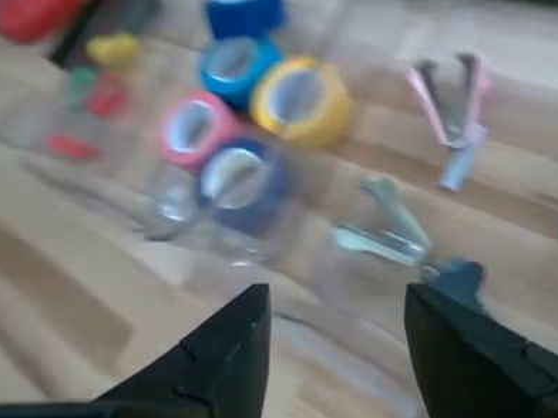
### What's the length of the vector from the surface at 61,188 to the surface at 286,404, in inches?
about 11.8 inches

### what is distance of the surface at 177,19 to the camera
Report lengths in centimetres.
about 44.7 centimetres

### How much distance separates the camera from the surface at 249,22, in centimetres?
about 34.7 centimetres

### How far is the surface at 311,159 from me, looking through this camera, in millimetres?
about 331 millimetres

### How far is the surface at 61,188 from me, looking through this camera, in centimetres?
about 44.3 centimetres

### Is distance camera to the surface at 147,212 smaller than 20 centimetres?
no

